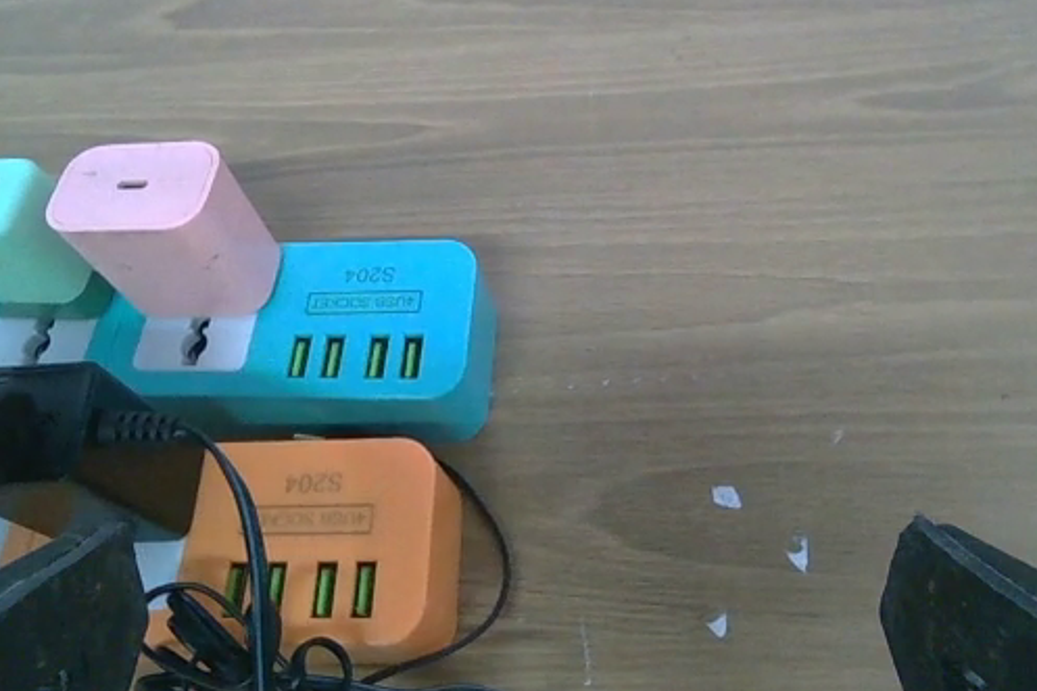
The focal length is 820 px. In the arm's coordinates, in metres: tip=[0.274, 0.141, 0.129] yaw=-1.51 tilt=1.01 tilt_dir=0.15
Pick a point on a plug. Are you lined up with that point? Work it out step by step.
Plug: at (159, 213)
Spot straight below the gripper: (594, 686)
Gap right in the image ≈ -0.090 m
Gap up in the image ≈ 0.096 m
Image right, in the arm's axes = (cos(yaw), sin(yaw)) = (cos(-1.51), sin(-1.51)) = (0.061, -0.998)
Image up, in the arm's axes = (-sin(yaw), cos(yaw)) = (0.998, 0.061)
Move = gap right · image right + gap up · image up = -0.090 · (0.061, -0.998) + 0.096 · (0.998, 0.061) = (0.090, 0.096) m
Target = tip + move = (0.274, 0.141) + (0.090, 0.096) = (0.364, 0.237) m
Length of the move = √(0.090² + 0.096²) = 0.132 m
Lined up (within 0.02 m)? 0.132 ≥ 0.02, so no
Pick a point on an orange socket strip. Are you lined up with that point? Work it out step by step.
Orange socket strip: at (357, 512)
Spot straight below the gripper: (594, 686)
Gap right in the image ≈ -0.052 m
Gap up in the image ≈ 0.036 m
Image right, in the arm's axes = (cos(yaw), sin(yaw)) = (cos(-1.51), sin(-1.51)) = (0.061, -0.998)
Image up, in the arm's axes = (-sin(yaw), cos(yaw)) = (0.998, 0.061)
Move = gap right · image right + gap up · image up = -0.052 · (0.061, -0.998) + 0.036 · (0.998, 0.061) = (0.033, 0.054) m
Target = tip + move = (0.274, 0.141) + (0.033, 0.054) = (0.307, 0.195) m
Length of the move = √(0.033² + 0.054²) = 0.063 m
Lined up (within 0.02 m)? 0.063 ≥ 0.02, so no
